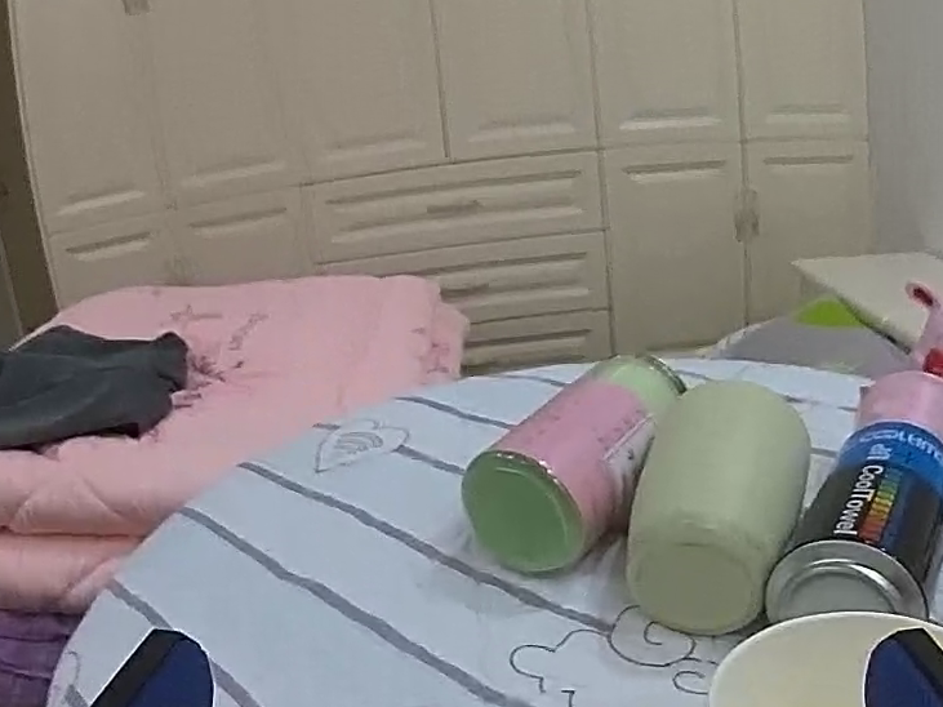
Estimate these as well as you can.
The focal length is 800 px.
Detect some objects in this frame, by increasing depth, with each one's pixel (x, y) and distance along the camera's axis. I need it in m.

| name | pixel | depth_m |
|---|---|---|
| light green bottle | [721, 485] | 0.312 |
| pink and green can | [564, 477] | 0.343 |

